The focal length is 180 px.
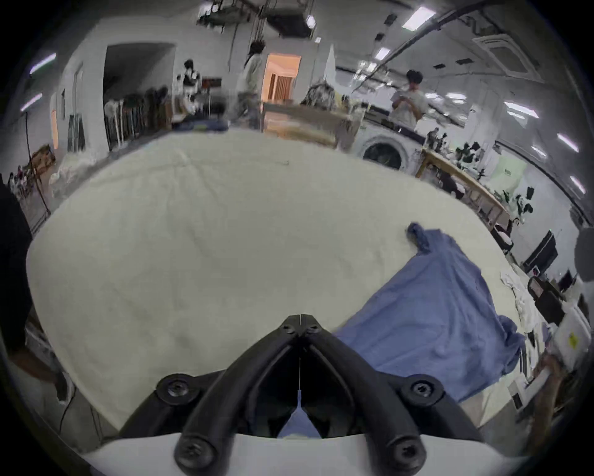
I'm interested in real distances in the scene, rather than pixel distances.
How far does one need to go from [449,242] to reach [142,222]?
0.779 meters

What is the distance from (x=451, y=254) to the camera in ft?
1.292

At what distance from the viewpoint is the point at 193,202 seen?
326mm

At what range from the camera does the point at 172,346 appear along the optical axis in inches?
5.97

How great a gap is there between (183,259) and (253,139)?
0.665 metres

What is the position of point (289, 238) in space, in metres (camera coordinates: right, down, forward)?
(-0.015, 0.000, 0.317)

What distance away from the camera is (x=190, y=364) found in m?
0.145

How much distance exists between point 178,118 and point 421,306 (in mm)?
4042

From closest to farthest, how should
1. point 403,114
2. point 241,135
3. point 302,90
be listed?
point 241,135 < point 403,114 < point 302,90

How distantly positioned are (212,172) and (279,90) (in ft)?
21.942

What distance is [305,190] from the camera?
1.468 feet

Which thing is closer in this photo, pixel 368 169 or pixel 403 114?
pixel 368 169

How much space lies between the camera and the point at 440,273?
333mm

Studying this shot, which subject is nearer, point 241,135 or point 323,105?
point 241,135

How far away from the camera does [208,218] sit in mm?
306

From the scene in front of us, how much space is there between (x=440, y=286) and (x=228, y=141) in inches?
33.82

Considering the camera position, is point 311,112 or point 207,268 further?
point 311,112

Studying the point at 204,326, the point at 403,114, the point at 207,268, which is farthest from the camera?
the point at 403,114

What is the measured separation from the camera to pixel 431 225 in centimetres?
48.6

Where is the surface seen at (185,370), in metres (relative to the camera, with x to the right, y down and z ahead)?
(-0.130, 0.153, 0.138)

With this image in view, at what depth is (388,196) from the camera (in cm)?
55.3

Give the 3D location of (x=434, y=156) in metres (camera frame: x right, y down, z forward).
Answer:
(1.209, -0.721, 1.128)

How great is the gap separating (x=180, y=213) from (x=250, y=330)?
10.23 inches
